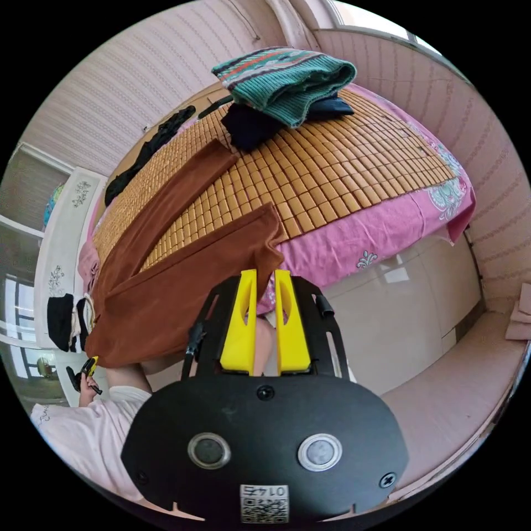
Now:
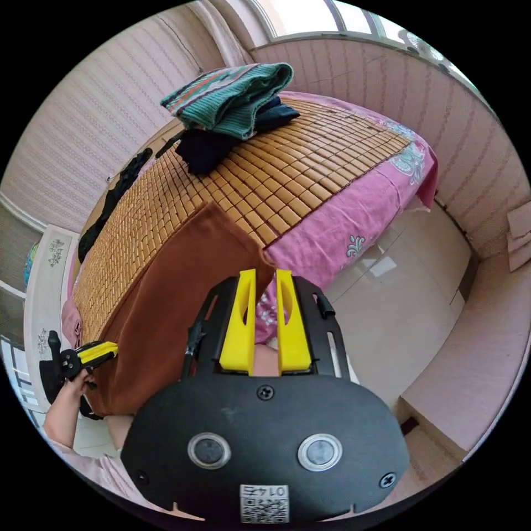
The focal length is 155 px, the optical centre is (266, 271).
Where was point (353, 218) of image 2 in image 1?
[372, 236]
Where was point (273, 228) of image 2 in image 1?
[299, 224]
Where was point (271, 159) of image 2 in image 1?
[314, 153]
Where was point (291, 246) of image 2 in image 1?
[310, 245]
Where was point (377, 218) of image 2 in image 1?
[395, 242]
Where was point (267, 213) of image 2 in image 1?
[298, 208]
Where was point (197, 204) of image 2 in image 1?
[234, 179]
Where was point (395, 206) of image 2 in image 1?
[417, 235]
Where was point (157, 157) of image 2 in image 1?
[200, 118]
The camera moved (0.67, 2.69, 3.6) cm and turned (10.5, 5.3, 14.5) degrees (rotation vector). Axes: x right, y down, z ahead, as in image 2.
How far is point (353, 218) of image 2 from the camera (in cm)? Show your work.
Same point in image 1: (372, 236)
Lens distortion: too large to triangulate
Depth by eye ≈ 21.7 cm
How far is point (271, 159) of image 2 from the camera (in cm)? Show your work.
Same point in image 1: (314, 153)
Lens distortion: too large to triangulate
Depth by eye ≈ 28.9 cm
